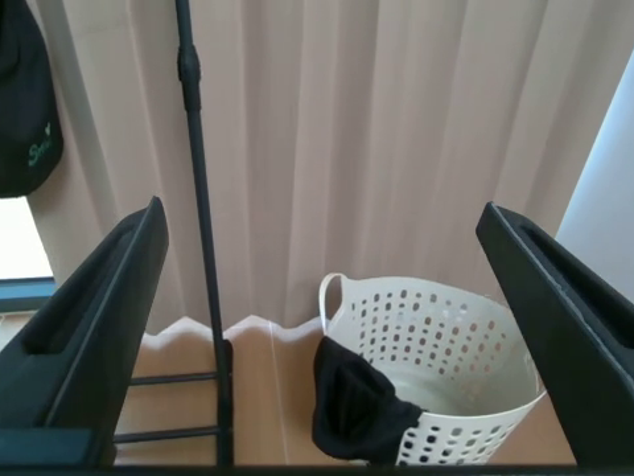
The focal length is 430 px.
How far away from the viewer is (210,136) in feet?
3.127

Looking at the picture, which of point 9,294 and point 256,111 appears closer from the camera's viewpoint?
point 256,111

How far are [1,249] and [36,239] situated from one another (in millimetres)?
114

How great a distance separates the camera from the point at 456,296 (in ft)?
3.394

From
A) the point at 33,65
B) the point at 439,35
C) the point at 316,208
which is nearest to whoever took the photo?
the point at 33,65

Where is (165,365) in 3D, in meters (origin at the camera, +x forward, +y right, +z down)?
(1.165, -0.421, 0.355)

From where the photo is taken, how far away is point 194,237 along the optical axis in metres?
1.106

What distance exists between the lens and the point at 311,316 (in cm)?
131.5

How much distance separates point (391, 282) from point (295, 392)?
0.391 metres

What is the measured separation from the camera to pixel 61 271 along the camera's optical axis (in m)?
1.054

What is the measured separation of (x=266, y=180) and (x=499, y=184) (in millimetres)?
627

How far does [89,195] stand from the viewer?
1006 mm

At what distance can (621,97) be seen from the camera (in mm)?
1068

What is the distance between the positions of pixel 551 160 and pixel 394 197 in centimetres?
43.6

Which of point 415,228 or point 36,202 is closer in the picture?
point 36,202

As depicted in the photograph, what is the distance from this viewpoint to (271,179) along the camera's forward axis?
3.496 ft

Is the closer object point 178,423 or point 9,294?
point 178,423

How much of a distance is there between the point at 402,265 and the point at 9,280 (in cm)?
123.2

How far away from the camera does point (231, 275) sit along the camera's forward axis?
119.1 centimetres

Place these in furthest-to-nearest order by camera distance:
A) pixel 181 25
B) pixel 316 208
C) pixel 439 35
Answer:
pixel 316 208
pixel 439 35
pixel 181 25

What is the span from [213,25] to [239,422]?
89.9 cm

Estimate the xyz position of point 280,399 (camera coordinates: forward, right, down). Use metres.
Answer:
(1.104, -0.095, 0.420)

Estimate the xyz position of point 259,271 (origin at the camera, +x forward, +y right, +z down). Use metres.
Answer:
(1.227, -0.166, 0.098)
